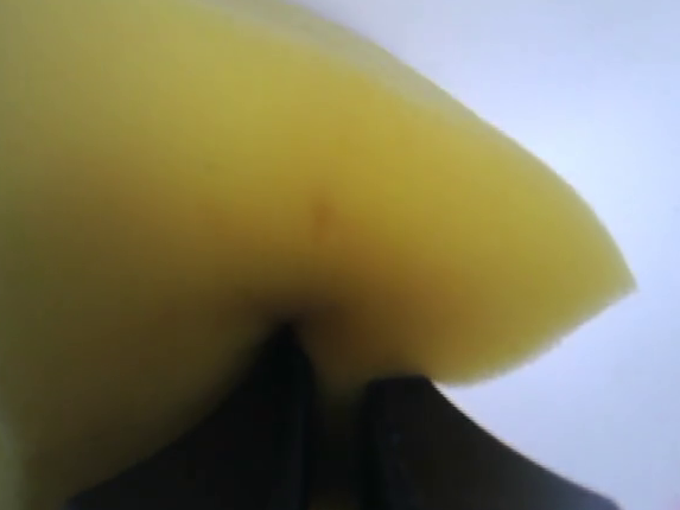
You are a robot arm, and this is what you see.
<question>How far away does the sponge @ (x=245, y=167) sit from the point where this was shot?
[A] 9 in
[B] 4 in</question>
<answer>B</answer>
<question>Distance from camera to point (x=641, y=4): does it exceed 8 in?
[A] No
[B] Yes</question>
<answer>A</answer>
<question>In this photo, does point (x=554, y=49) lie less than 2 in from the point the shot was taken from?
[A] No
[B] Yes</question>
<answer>A</answer>
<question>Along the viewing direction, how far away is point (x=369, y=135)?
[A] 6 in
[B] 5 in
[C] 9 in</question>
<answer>B</answer>
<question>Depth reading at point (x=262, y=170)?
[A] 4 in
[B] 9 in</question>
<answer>A</answer>
